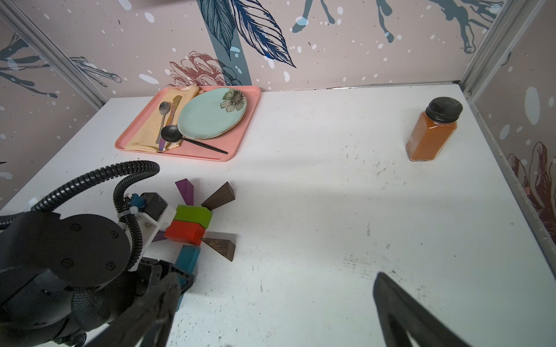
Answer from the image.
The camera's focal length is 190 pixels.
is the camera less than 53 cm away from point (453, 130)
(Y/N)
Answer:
Y
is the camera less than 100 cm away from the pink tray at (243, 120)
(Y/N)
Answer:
Y
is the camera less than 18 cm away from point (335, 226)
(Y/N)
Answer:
N
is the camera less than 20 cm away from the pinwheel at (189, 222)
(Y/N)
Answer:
N
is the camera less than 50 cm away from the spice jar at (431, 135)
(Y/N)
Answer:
Y
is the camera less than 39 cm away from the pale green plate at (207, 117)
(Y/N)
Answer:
N
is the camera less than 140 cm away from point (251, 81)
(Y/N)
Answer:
Y
